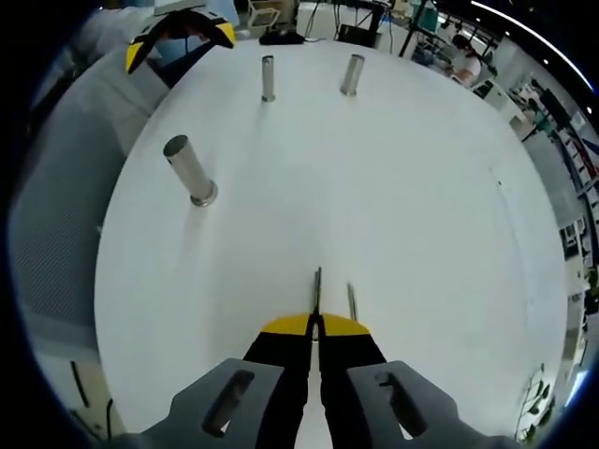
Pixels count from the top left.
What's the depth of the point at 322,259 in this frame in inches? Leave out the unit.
6.0
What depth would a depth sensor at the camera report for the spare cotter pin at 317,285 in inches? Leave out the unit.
5.6
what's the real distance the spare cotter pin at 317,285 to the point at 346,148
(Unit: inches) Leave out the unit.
5.6
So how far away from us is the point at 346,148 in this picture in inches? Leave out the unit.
7.7
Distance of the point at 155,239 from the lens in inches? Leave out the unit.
5.5
